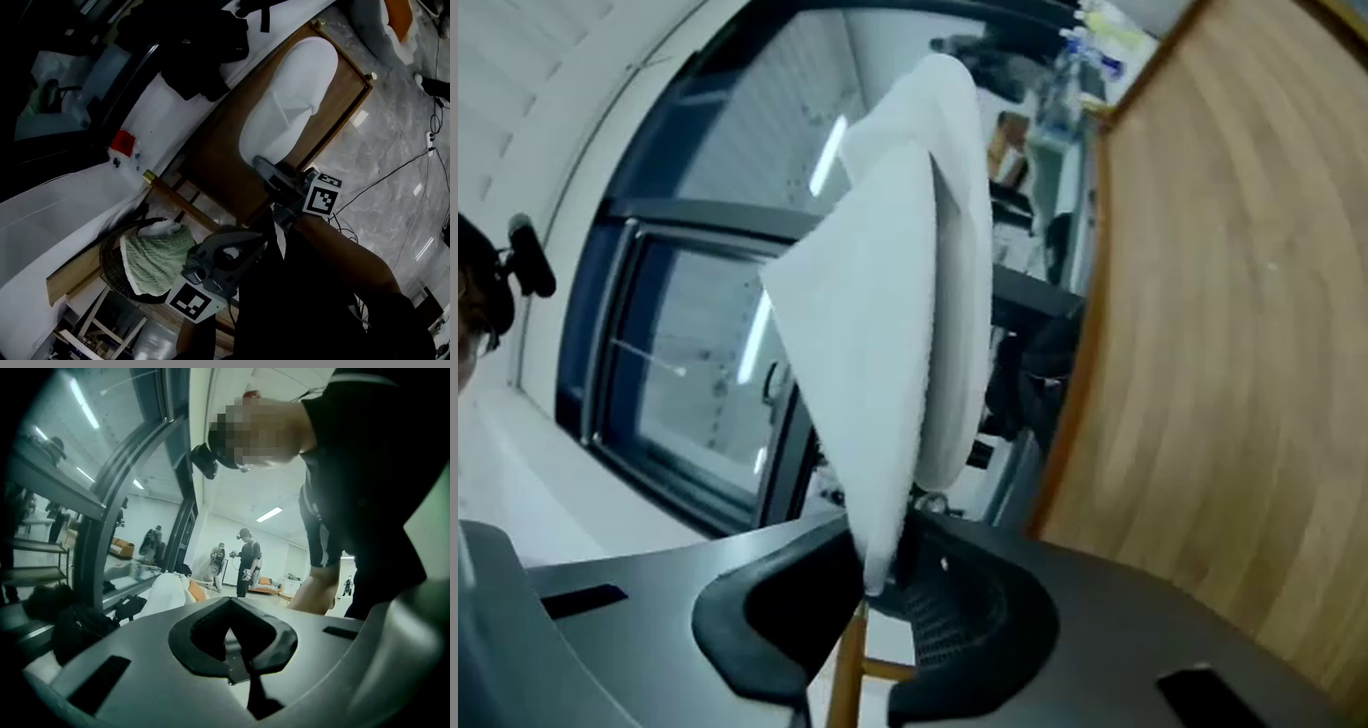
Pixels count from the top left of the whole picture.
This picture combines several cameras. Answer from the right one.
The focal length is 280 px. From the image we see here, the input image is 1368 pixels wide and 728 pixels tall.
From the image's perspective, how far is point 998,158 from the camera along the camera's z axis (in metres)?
3.63

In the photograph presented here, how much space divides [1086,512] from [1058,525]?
0.03m

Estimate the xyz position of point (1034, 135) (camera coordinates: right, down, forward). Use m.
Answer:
(0.590, -1.062, 1.074)

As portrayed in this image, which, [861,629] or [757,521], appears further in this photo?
[757,521]

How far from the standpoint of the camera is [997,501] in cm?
79.3

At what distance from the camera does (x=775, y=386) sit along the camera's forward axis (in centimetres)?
68.9

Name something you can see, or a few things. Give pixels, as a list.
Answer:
- tabletop (1275, 332)
- slipper (888, 256)

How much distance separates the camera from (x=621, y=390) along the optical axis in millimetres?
687

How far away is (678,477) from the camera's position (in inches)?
27.23

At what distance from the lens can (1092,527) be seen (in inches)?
6.15

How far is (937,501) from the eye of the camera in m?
1.38

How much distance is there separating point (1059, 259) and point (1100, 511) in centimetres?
90.3

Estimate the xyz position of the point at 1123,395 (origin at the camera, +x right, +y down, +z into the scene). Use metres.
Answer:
(0.152, 0.022, 0.180)

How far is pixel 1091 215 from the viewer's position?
26.99 inches

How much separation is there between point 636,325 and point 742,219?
581 millimetres

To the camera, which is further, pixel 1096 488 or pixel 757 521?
pixel 757 521

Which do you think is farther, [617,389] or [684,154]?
[684,154]

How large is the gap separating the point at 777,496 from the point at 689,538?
303mm
